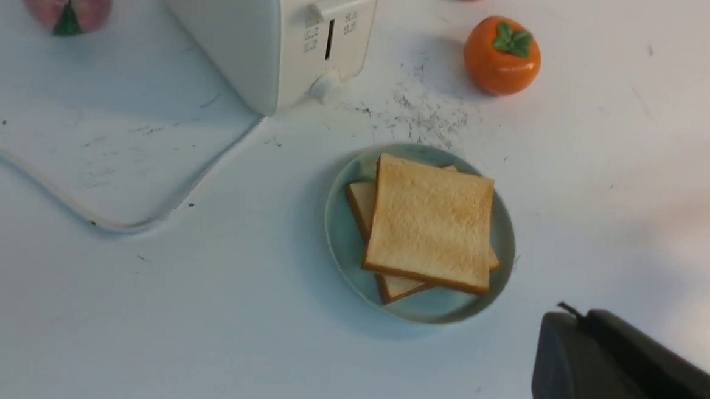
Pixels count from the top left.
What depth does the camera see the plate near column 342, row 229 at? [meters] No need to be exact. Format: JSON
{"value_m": 0.51}
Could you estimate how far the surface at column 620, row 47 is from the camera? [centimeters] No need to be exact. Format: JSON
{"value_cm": 73}
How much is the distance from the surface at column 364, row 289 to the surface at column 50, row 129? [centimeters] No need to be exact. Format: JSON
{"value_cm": 31}
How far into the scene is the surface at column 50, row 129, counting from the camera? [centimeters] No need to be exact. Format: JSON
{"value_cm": 50}
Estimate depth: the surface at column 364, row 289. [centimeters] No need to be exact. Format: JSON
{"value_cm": 48}
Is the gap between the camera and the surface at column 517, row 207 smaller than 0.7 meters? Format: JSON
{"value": true}
